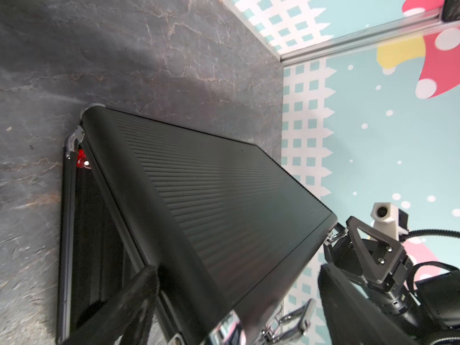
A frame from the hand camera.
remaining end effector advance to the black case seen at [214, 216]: 5 cm
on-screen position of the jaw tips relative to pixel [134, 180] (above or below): below
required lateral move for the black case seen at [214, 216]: left
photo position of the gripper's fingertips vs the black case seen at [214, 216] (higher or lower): lower
